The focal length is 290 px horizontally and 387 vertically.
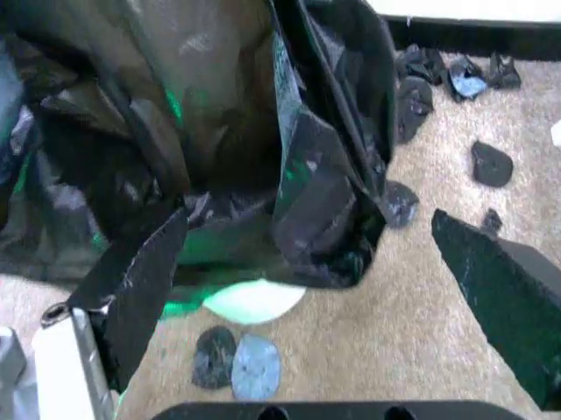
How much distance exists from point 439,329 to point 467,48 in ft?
1.272

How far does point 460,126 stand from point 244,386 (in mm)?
449

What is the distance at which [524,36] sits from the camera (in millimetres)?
470

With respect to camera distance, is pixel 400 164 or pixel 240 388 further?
pixel 400 164

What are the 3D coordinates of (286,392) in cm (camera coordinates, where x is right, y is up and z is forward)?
(1.1, -16.8, 34.9)

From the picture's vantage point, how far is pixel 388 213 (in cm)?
42.2

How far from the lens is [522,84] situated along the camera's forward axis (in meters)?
0.477

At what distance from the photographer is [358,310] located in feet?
1.247

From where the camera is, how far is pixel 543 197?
0.404m

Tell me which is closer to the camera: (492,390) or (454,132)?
(492,390)

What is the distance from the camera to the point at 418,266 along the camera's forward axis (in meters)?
0.391

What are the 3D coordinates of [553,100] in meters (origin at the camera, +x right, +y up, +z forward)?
(0.455, 0.138, 0.460)

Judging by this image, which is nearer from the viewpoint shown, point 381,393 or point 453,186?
point 381,393

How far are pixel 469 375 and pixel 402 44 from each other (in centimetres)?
42.7

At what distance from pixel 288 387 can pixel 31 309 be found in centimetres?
41.5

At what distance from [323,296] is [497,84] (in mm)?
410

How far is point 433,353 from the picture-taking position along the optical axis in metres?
0.349

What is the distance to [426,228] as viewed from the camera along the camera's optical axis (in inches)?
16.09

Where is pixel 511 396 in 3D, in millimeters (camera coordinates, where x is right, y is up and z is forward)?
(270, -160, 321)

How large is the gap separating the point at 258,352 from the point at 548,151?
1.611 ft

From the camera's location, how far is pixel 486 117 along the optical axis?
0.462m
